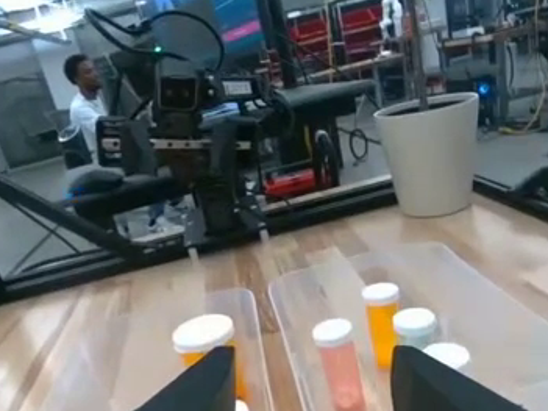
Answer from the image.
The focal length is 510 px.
Q1. Which way is the bottle at x=380, y=294 from the gripper, left or right?
a. right b. left
A1. a

Q2. The bottle at x=380, y=294 — how far ahead of the fingertips along the approach axis?
a. 49 centimetres b. 13 centimetres c. 25 centimetres d. 96 centimetres
A2. c

Q3. Does the white cap at x=331, y=333 appear on the left or right relative to the tool tip?
a. left b. right
A3. b

Q4. Estimate how much forward motion is left before the fingertips draw even with the white cap at x=331, y=333.
a. 11 centimetres b. 22 centimetres c. 46 centimetres d. 5 centimetres
A4. b

